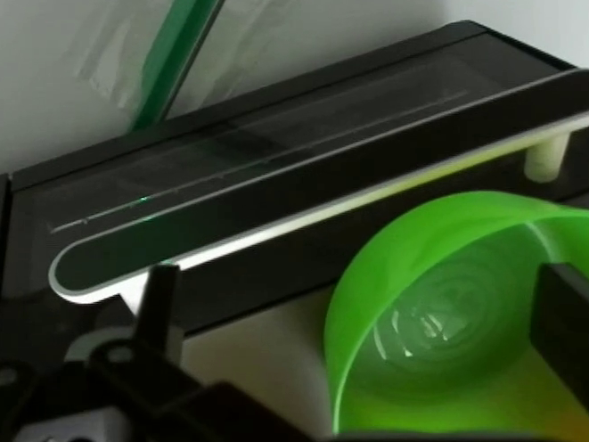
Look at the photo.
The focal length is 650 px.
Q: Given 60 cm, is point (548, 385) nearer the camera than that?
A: yes
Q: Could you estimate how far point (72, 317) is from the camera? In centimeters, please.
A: approx. 25 cm
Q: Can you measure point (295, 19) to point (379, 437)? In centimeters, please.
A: approx. 34 cm
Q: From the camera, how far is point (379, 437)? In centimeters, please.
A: approx. 10 cm
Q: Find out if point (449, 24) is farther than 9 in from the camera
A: yes
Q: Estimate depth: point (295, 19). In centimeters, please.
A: approx. 40 cm
